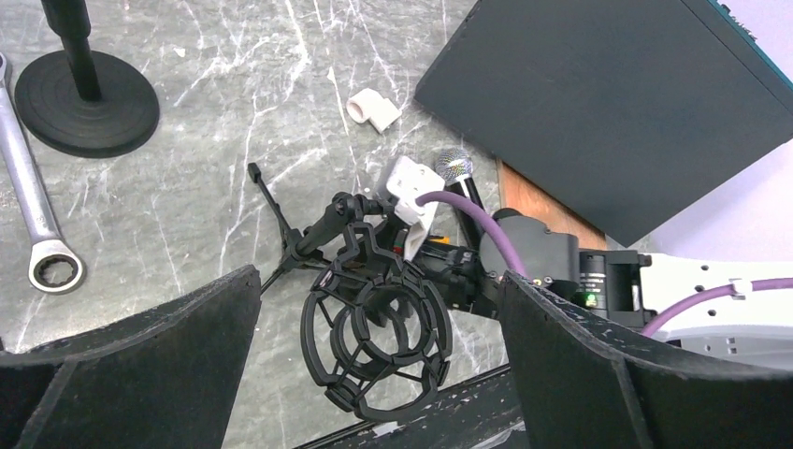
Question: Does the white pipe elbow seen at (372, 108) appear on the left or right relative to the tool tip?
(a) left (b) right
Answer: (a) left

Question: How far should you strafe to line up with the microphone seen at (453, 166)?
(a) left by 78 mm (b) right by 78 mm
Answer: (b) right by 78 mm

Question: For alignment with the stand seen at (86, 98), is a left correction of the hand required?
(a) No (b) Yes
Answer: (b) Yes

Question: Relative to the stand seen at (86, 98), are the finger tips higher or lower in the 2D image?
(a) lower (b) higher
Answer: (a) lower

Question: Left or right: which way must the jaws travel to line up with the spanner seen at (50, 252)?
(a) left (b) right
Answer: (a) left

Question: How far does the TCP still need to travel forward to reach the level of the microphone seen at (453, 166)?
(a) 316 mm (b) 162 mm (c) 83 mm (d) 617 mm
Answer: (a) 316 mm

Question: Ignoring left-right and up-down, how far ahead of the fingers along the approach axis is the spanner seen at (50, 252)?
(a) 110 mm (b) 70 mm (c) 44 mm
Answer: (a) 110 mm

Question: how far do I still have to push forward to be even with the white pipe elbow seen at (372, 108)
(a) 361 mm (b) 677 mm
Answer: (a) 361 mm

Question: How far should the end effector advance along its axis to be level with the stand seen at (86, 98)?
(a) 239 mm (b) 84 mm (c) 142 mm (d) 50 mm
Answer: (a) 239 mm

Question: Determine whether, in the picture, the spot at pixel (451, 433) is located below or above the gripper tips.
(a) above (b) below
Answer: (b) below

